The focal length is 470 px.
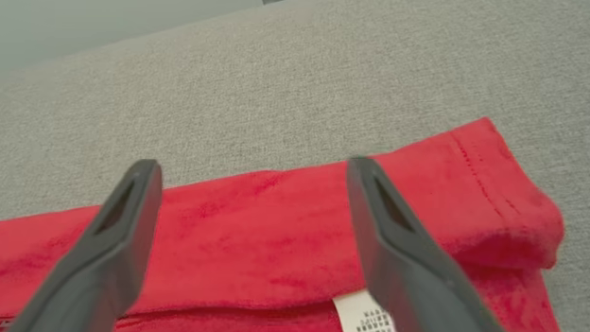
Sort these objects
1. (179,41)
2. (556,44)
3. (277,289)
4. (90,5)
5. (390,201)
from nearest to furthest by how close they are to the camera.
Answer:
(390,201)
(277,289)
(556,44)
(179,41)
(90,5)

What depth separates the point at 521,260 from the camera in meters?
0.181

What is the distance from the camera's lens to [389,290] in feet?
0.283

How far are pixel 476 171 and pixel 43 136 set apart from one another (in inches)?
12.14

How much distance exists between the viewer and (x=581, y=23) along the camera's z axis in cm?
30.8

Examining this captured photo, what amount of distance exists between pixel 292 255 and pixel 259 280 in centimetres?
1.8

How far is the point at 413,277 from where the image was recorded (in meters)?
0.081

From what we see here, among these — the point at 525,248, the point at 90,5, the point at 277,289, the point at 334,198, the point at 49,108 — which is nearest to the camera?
the point at 525,248

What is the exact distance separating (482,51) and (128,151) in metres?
0.239

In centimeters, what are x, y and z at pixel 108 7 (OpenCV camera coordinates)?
(-31.6, -27.0, 74.8)

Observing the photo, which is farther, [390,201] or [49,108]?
[49,108]

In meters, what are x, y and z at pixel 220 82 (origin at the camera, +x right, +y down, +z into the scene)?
(-0.056, -0.062, 0.345)

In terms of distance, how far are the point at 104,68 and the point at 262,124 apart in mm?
217

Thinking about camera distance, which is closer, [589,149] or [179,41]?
[589,149]

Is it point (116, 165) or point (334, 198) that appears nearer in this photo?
point (334, 198)

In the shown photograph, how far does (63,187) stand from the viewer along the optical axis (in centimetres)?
29.7

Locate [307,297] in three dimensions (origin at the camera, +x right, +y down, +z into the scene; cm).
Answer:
(0.5, 5.2, 19.3)

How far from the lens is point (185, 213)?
0.775ft

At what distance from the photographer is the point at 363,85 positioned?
30.5cm

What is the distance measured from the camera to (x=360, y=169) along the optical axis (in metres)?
0.103

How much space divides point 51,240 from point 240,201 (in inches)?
4.08

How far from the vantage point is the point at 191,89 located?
34.9 cm

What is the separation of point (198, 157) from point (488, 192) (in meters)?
0.166
